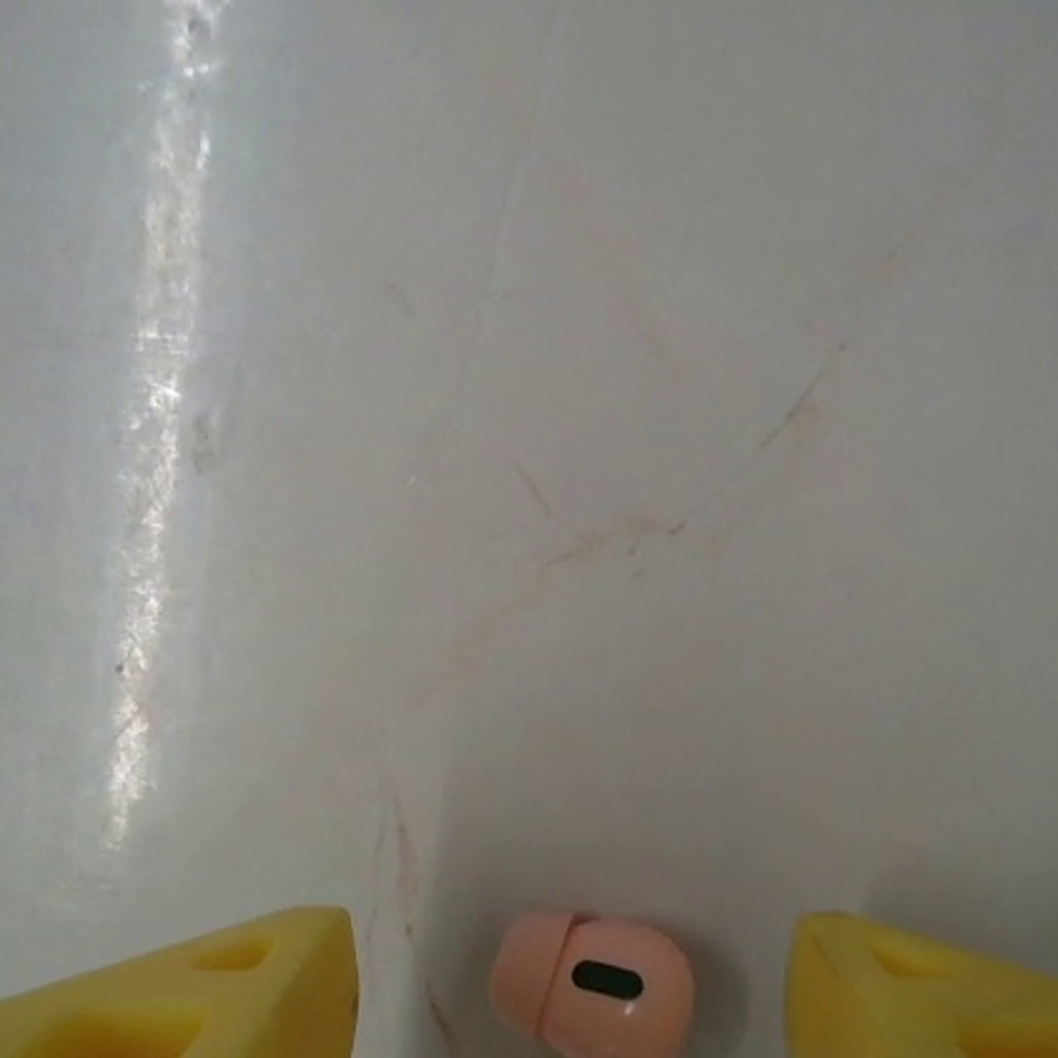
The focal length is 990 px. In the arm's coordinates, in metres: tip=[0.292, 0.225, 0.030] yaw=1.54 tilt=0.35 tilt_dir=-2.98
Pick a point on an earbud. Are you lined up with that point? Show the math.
Earbud: at (602, 989)
Where the gripper would land: (576, 909)
Offset right in the picture ~ 0.002 m
Offset up in the picture ~ -0.007 m
Picture right, in the arm's axes = (cos(yaw), sin(yaw)) = (cos(1.54), sin(1.54)) = (0.031, 1.000)
Picture up, in the arm's axes = (-sin(yaw), cos(yaw)) = (-1.000, 0.031)
Move = offset right * picture right + offset up * picture up = 0.002 * (0.031, 1.000) + (-0.007) * (-1.000, 0.031) = (0.007, 0.002) m
Goal = tip + move = (0.292, 0.225) + (0.007, 0.002) = (0.299, 0.227) m
Length of the move = sqrt(0.007**2 + 0.002**2) = 0.007 m
Lined up (within 0.02 m)? 0.007 < 0.02, so yes
